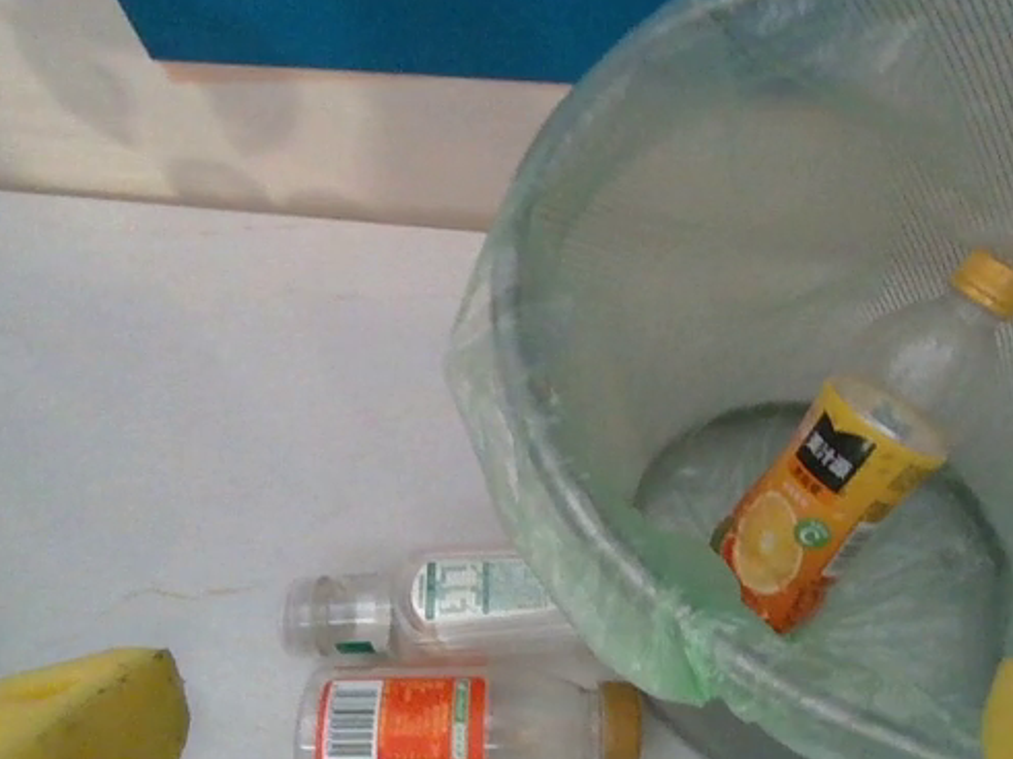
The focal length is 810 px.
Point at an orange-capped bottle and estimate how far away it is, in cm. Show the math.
Pixel: (886, 421)
Edges: (821, 389), (927, 475)
Apparent size = sqrt((927 - 821)**2 + (475 - 389)**2) = 136 px
Actual size ~ 5.8 cm
Depth = focal length * actual size / apparent size = 810 * 5.8 / 136 = 34.5 cm
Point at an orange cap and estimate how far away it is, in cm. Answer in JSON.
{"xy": [985, 279], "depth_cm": 33.0}
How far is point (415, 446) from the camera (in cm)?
50.4
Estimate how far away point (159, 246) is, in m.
0.601
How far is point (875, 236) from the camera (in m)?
0.351
